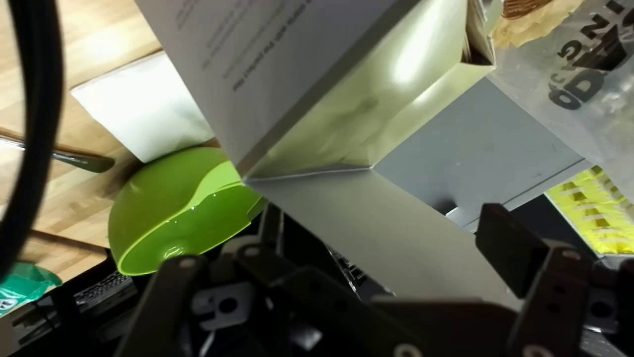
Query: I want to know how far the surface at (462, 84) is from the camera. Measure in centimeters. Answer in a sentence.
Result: Along the camera's viewing axis, the surface at (462, 84) is 22.1 centimeters out.
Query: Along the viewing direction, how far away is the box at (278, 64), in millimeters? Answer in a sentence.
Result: The range from the camera to the box at (278, 64) is 141 millimeters.
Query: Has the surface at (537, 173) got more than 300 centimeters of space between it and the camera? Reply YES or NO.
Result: NO.
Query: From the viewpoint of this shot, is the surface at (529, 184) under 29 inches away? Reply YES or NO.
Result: NO.
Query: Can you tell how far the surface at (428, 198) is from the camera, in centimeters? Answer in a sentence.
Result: In this image, the depth of the surface at (428, 198) is roughly 187.1 centimeters.
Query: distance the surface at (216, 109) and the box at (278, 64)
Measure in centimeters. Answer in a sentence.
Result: The direct distance between the surface at (216, 109) and the box at (278, 64) works out to 3.6 centimeters.
